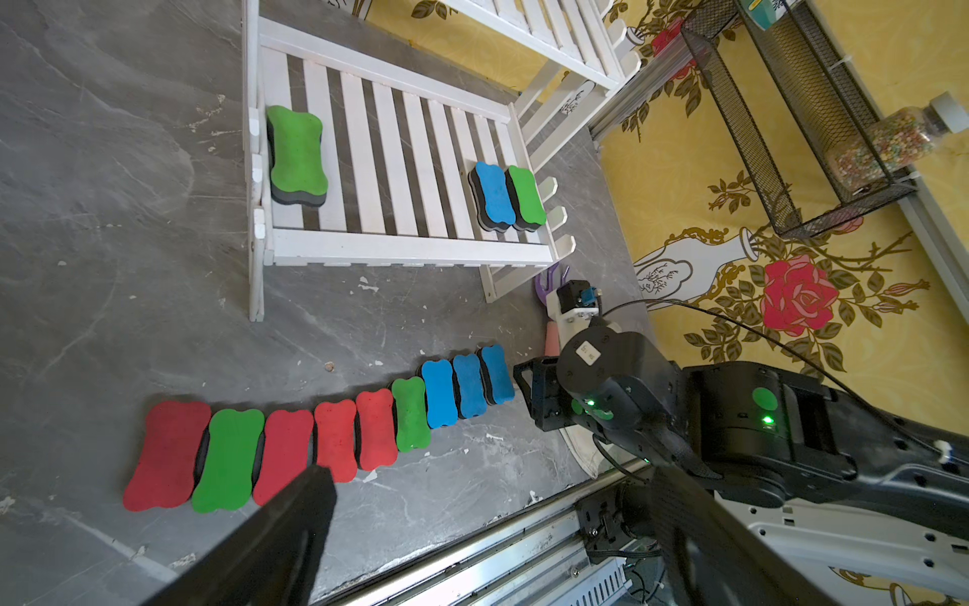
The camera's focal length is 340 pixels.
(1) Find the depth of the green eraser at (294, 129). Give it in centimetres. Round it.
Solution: 26 cm
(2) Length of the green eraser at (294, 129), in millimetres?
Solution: 70 mm
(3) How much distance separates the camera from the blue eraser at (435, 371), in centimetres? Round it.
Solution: 40 cm
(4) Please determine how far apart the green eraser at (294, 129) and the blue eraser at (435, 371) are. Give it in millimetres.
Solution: 264 mm
